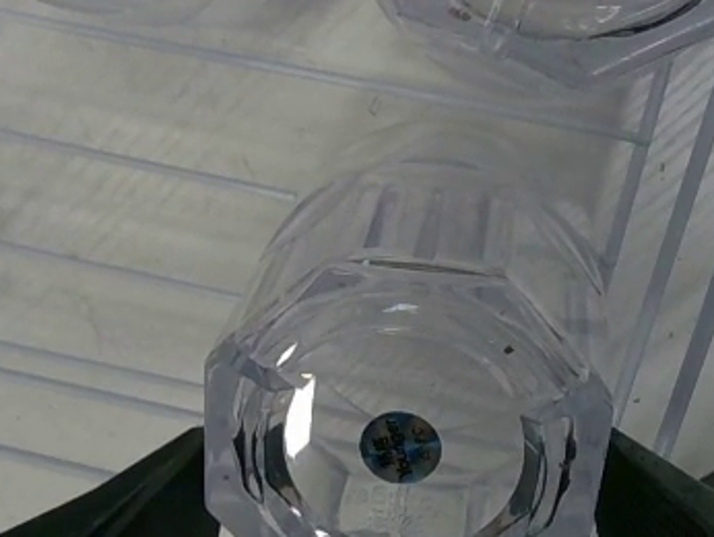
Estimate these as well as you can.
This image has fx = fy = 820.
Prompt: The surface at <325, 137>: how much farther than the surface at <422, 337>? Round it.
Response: 10 centimeters

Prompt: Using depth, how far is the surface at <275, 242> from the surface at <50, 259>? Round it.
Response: 7 centimeters

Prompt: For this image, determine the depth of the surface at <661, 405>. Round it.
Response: 23 centimeters

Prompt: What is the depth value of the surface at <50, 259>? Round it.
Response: 25 centimeters

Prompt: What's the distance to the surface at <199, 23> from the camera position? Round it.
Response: 22 centimeters

